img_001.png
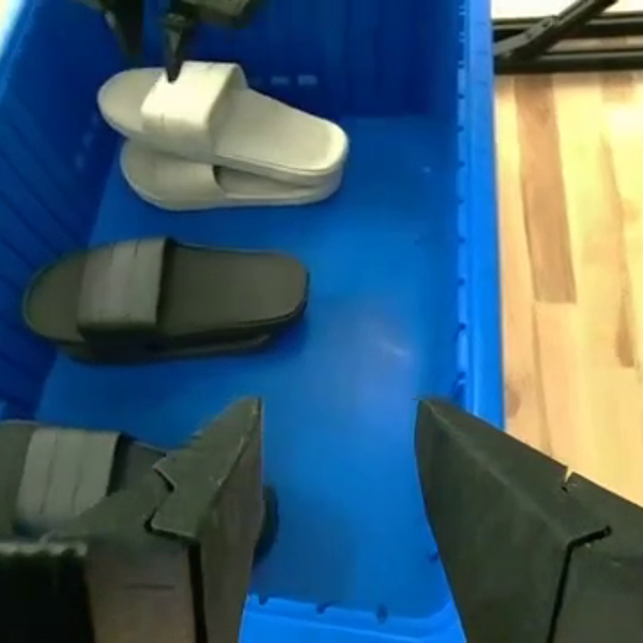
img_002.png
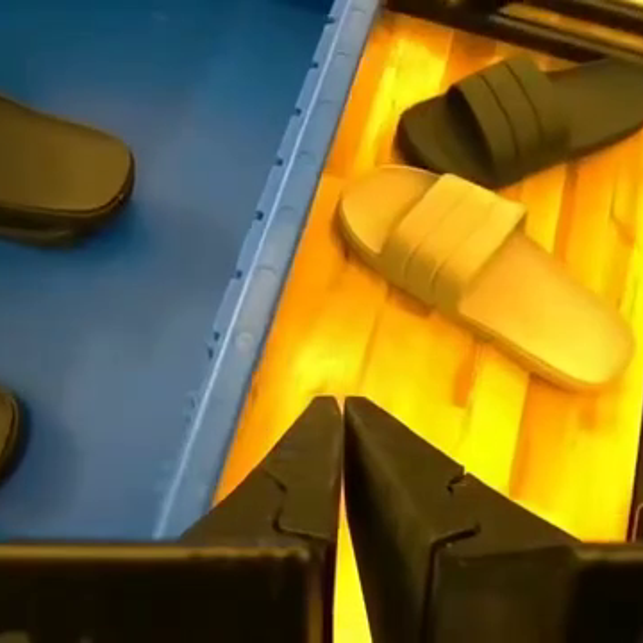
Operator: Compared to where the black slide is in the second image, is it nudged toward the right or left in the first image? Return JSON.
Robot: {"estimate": "left"}
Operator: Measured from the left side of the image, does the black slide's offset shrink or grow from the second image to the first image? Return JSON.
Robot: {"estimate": "shrink"}
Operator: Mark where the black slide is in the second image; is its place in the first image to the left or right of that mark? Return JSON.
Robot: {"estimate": "left"}
